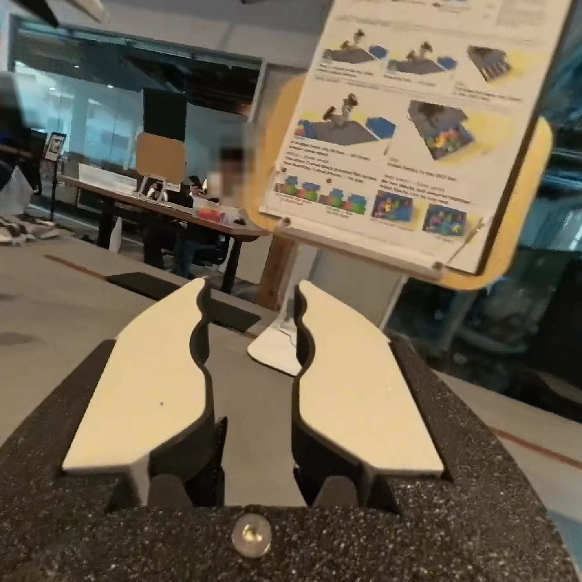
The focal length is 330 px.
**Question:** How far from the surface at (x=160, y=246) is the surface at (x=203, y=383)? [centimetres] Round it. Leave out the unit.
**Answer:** 264

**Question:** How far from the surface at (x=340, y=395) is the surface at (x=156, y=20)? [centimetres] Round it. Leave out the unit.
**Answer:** 521

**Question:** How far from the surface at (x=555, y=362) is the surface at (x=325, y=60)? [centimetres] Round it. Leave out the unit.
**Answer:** 99

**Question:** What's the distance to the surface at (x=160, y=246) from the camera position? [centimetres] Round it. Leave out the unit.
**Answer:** 248

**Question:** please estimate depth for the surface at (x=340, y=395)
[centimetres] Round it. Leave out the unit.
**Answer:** 8

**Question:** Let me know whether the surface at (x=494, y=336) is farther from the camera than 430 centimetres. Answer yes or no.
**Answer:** no

